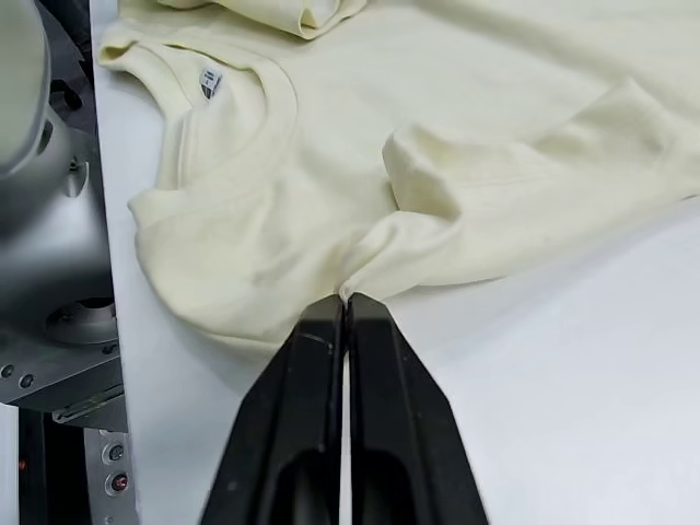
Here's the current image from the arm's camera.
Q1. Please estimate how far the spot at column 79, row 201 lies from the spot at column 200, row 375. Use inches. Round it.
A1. About 5 inches apart.

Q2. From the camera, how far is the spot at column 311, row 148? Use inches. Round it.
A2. It's 6 inches away.

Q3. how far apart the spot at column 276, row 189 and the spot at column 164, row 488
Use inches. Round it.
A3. roughly 5 inches

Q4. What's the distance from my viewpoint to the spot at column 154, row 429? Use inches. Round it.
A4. The camera is 4 inches from the spot at column 154, row 429.

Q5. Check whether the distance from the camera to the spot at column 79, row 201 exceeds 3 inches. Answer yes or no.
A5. Yes

